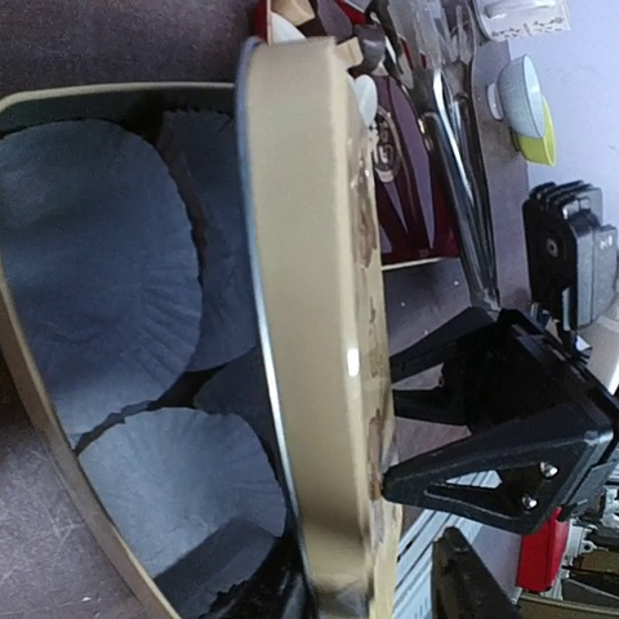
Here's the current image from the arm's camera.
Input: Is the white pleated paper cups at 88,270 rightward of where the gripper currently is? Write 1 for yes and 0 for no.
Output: 0
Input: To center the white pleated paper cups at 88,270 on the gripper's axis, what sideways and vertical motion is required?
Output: left: 9.5 centimetres and up: 5.2 centimetres
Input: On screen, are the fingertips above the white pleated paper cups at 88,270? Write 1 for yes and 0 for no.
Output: 0
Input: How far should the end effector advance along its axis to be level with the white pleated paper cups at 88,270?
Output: approx. 5.5 centimetres
